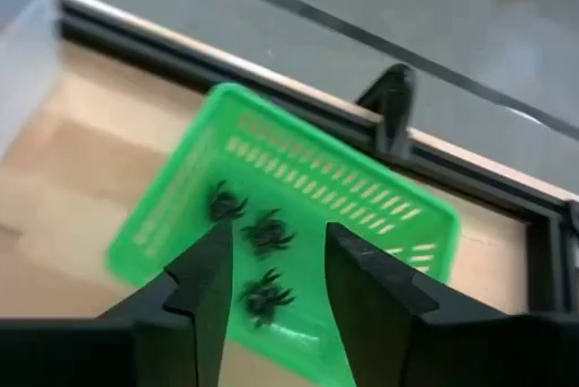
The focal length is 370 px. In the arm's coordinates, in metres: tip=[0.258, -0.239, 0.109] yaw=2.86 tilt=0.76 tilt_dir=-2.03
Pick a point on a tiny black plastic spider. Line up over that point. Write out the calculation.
Tiny black plastic spider: pixel (265, 297)
Spot straight below the gripper: (234, 289)
Gap right in the picture ≈ 0.017 m
Gap up in the picture ≈ -0.004 m
Picture right, in the arm's axes = (cos(yaw), sin(yaw)) = (cos(2.86), sin(2.86)) = (-0.961, 0.278)
Picture up, in the arm's axes = (-sin(yaw), cos(yaw)) = (-0.278, -0.961)
Move = gap right × picture right + gap up × picture up = 0.017 × (-0.961, 0.278) + (-0.004) × (-0.278, -0.961) = (-0.015, 0.009) m
New position = tip + move = (0.258, -0.239) + (-0.015, 0.009) = (0.243, -0.230) m
Length of the move = √((-0.015)² + 0.009²) = 0.017 m
Lined up before moving (within 0.02 m)? 0.017 < 0.02, so yes
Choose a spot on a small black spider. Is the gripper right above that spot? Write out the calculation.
Small black spider: pixel (224, 205)
Spot straight below the gripper: (234, 289)
Gap right in the picture ≈ -0.008 m
Gap up in the picture ≈ 0.049 m
Picture right, in the arm's axes = (cos(yaw), sin(yaw)) = (cos(2.86), sin(2.86)) = (-0.961, 0.278)
Picture up, in the arm's axes = (-sin(yaw), cos(yaw)) = (-0.278, -0.961)
Move = gap right × picture right + gap up × picture up = -0.008 × (-0.961, 0.278) + 0.049 × (-0.278, -0.961) = (-0.006, -0.049) m
New position = tip + move = (0.258, -0.239) + (-0.006, -0.049) = (0.252, -0.288) m
Length of the move = √((-0.006)² + (-0.049)²) = 0.049 m
Lined up (within 0.02 m)? 0.049 ≥ 0.02, so no
